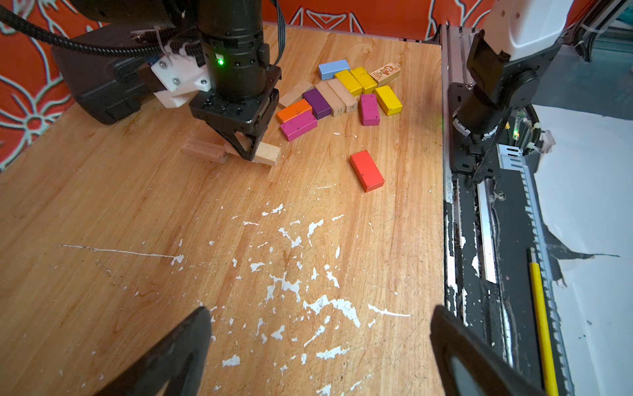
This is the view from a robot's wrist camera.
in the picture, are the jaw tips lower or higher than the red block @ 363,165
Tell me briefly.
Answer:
In the picture, the jaw tips appear lower than the red block @ 363,165.
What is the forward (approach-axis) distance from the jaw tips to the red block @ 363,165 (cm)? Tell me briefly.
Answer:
Looking down the gripper's axis, the fingertips are behind the red block @ 363,165 by 26.4 centimetres.
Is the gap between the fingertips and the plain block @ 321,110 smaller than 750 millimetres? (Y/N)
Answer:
Y
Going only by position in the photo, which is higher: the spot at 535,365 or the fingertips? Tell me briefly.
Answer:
In the photo, the fingertips appear higher than the spot at 535,365.
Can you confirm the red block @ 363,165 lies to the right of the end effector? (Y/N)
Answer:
Y
